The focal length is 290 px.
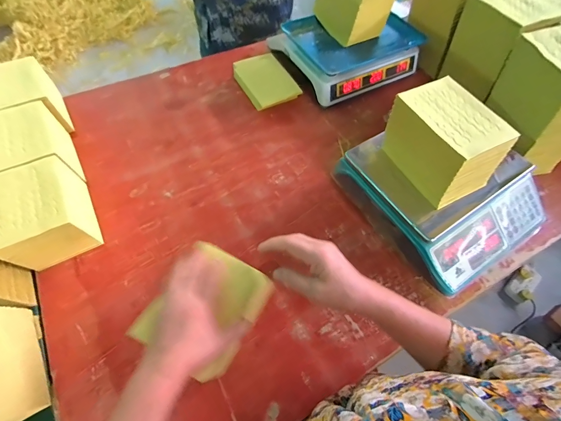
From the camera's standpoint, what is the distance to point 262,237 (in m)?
0.581

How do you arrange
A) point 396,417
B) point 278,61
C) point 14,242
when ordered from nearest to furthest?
point 396,417 → point 14,242 → point 278,61

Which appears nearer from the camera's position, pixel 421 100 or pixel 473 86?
pixel 421 100

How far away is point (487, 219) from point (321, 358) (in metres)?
0.394

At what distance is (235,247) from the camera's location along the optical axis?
572mm

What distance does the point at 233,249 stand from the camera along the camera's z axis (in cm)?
57.1

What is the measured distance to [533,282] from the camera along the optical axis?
4.600ft

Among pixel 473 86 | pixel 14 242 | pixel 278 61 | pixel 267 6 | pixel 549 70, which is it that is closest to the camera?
pixel 14 242

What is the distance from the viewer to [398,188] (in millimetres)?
521

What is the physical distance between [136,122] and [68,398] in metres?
0.576

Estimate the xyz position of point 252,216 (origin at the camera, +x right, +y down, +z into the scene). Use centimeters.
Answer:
(-5.8, 1.3, 60.7)

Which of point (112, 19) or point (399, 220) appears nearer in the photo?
point (399, 220)

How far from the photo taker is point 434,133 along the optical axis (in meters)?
0.445

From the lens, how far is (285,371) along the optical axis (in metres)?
0.469

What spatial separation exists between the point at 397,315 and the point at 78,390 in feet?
1.606

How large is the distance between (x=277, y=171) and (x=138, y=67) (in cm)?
211.9

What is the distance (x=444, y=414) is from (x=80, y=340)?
0.533 metres

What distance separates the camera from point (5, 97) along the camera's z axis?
1.988 ft

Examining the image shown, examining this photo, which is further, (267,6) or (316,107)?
(267,6)

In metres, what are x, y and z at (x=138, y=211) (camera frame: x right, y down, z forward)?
(-0.291, 0.002, 0.609)

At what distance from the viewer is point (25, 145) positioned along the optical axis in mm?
554

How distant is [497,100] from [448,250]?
41.9cm

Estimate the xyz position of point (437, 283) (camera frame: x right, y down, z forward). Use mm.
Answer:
(275, 127, 500)
